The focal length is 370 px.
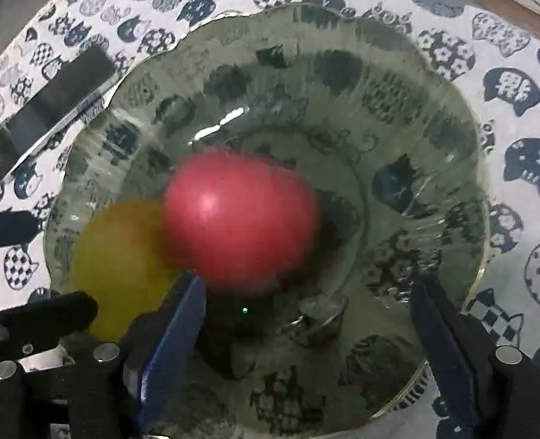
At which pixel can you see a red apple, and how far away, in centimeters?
(241, 215), 15.6 centimeters

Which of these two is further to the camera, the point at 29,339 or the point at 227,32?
the point at 227,32

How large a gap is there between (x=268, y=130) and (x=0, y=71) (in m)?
0.392

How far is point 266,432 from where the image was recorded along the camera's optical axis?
0.164 metres

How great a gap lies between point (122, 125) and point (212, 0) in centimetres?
16.5

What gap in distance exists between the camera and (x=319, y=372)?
170 mm

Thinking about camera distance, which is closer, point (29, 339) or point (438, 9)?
point (29, 339)

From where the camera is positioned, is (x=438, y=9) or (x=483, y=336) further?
(x=438, y=9)

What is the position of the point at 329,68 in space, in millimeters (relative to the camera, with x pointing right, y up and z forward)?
(34, 87, 201)

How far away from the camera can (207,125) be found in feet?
0.772

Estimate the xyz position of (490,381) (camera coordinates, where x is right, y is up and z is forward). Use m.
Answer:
(0.046, -0.036, 0.064)

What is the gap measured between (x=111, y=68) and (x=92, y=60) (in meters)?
0.035

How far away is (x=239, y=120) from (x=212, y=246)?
10.5 centimetres

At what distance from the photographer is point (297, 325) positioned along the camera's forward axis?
186mm

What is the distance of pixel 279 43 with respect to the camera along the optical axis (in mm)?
207

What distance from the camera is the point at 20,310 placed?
112mm

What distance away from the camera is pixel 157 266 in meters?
0.163

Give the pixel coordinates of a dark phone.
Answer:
[50,110]

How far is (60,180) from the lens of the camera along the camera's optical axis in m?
0.280

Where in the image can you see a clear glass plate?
(382, 86)

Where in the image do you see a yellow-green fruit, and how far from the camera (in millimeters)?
(117, 261), 159 millimeters
